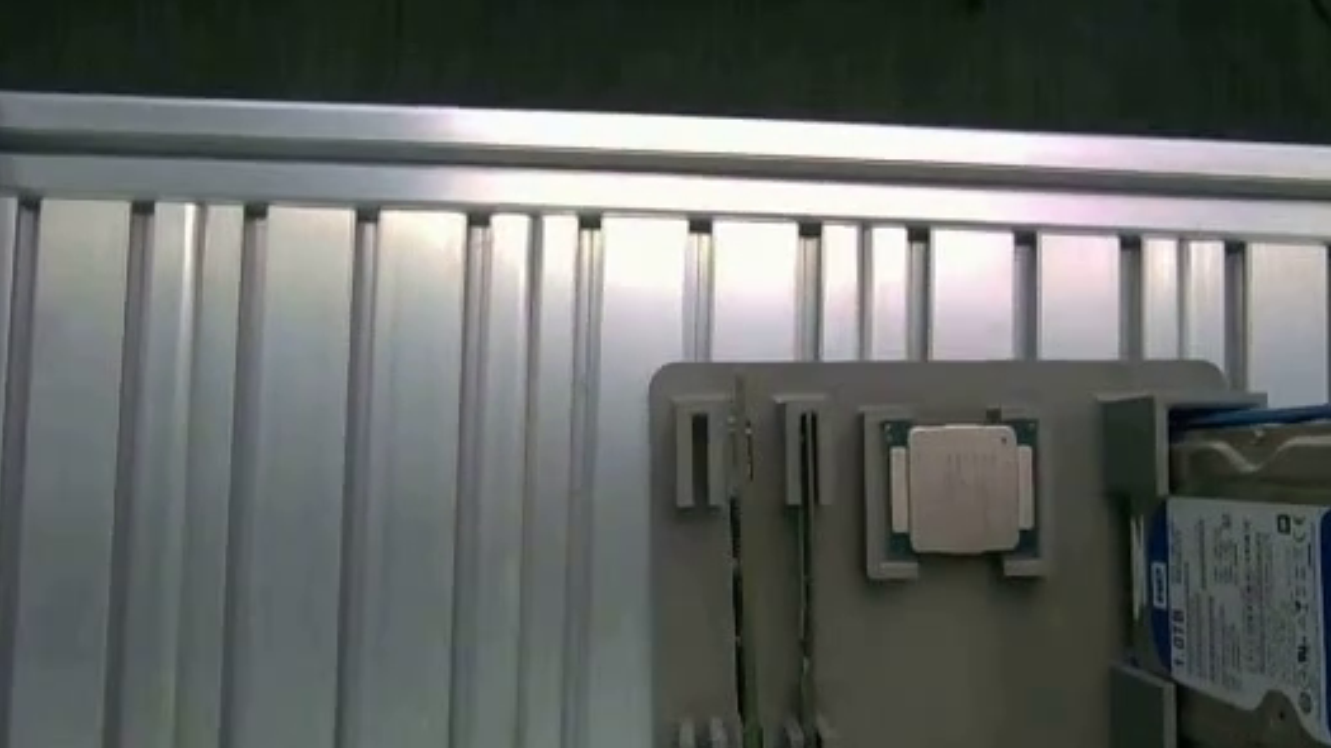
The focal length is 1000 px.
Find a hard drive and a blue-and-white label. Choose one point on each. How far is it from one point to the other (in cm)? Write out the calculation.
Hard drive: at (1324, 599), depth ≈ 24.7 cm
Blue-and-white label: at (1251, 581), depth ≈ 27.6 cm
Gap across the image ≈ 0.2 cm
Depth gap = 27.6 - 24.7 = 2.9 cm
Straight-line distance = sqrt(gap across the image^2 + depth gap^2) = sqrt(0.2^2 + 2.9^2) = 2.9 cm
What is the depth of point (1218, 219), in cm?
36.9
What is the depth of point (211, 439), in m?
0.349
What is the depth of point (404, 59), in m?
1.202
